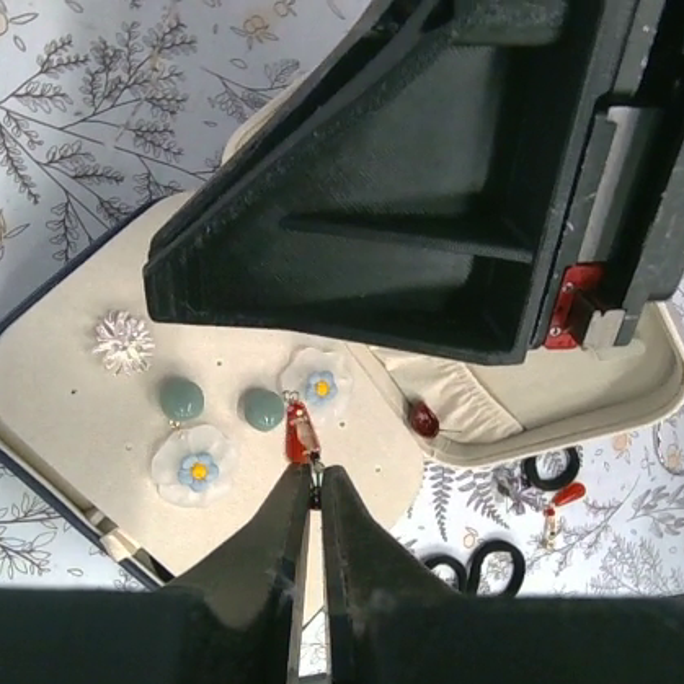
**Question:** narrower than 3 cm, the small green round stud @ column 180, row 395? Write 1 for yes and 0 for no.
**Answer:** 1

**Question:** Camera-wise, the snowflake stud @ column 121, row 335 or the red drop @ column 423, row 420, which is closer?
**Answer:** The closer one is the snowflake stud.

